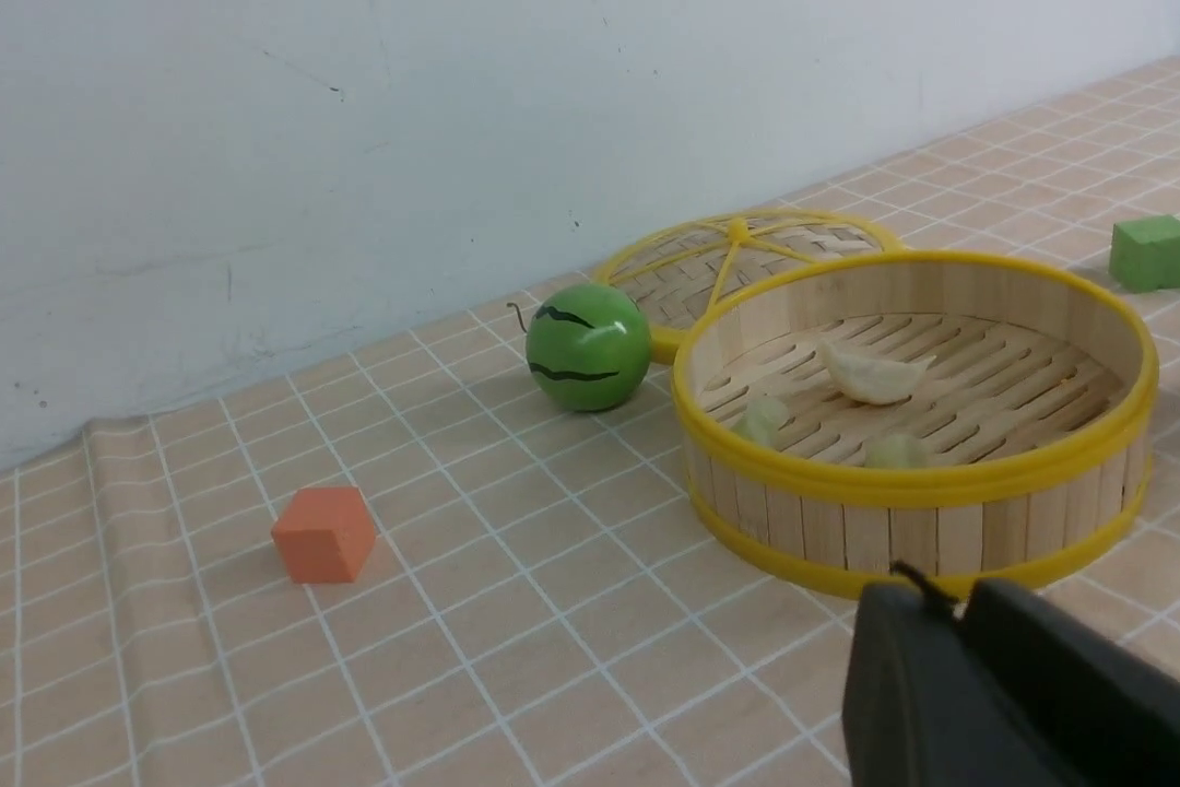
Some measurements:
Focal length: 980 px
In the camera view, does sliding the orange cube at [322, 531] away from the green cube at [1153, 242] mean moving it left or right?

left

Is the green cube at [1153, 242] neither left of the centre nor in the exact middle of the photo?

yes

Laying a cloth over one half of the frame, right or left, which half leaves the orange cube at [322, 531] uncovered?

right

